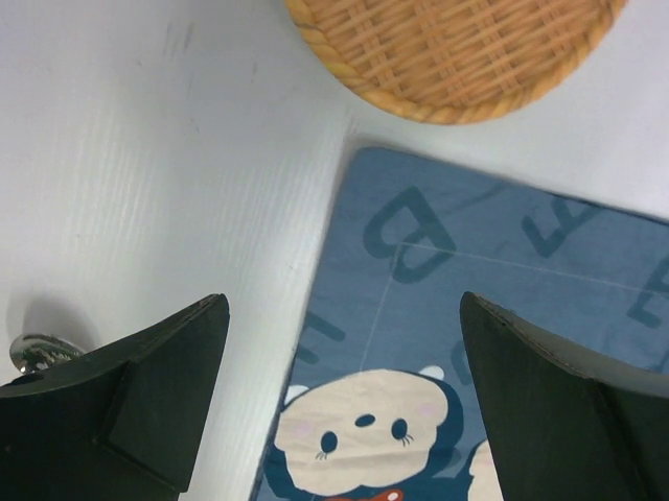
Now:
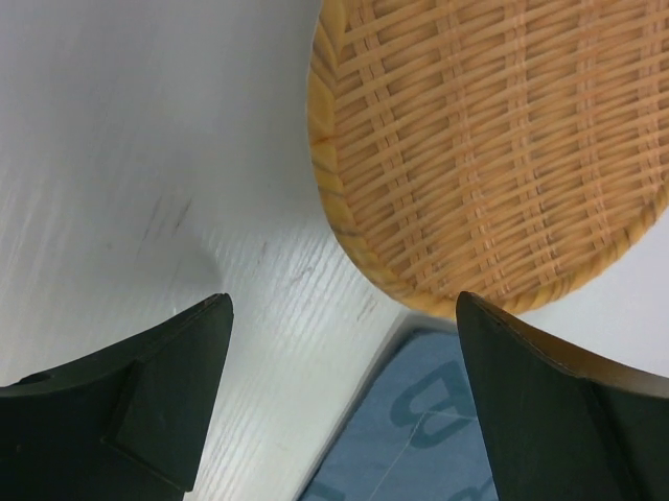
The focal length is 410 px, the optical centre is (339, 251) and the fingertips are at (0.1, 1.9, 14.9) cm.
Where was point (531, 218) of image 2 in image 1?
[486, 29]
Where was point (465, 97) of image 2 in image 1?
out of view
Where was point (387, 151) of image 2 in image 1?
out of view
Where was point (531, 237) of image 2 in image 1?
[488, 47]
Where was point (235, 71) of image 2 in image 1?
out of view
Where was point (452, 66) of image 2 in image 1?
out of view
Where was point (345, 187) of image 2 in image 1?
out of view
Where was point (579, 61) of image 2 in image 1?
out of view
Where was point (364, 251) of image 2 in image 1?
[324, 45]
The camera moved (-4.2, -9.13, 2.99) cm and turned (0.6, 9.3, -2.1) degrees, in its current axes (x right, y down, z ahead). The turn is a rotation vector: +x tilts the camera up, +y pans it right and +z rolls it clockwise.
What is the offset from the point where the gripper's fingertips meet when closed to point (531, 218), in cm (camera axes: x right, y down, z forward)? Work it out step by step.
Same point in image 1: (486, 29)
Lens distortion: small
Corrected for the turn = (486, 29) rotated by (-0.6, -9.3, 2.1) degrees = (421, 48)
Parallax in y = 48 - 218 = -170 px
Pixels from centre = 48 - 251 = -203 px
Depth = (focal length * move down - pixels from centre * move ahead) / parallax = (410 * (-9.13) - (-203) * 2.99) / (-170) = (-3743.3 - (-606.97)) / (-170) = -3136.33 / (-170) = 18.4 cm
Right of the camera = (x - centre x) * depth / focal length = (531 - 339) * 18.4 / 410 = 8.6 cm
Down from the camera = (y - centre y) * depth / focal length = (218 - 251) * 18.4 / 410 = -1.5 cm
From the fingertips = (right, down, depth) - fingertips = (8.6, -1.5, 18.4) - (0.1, 1.9, 14.9) = (8.5, -3.4, 3.5) cm
Would the fingertips close on that exact spot? no
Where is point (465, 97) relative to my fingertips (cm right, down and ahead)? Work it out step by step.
Same point in image 1: out of view, so can't triangulate
Depth: about 14.7 cm
Right of the camera = (x - centre x) * depth / focal length = (465 - 339) * 14.7 / 410 = 4.5 cm
Down from the camera = (y - centre y) * depth / focal length = (97 - 251) * 14.7 / 410 = -5.5 cm
From the fingertips = (right, down, depth) - fingertips = (4.5, -5.5, 14.7) - (0.1, 1.9, 14.9) = (4.4, -7.4, -0.2) cm
Would the fingertips close on that exact spot? no
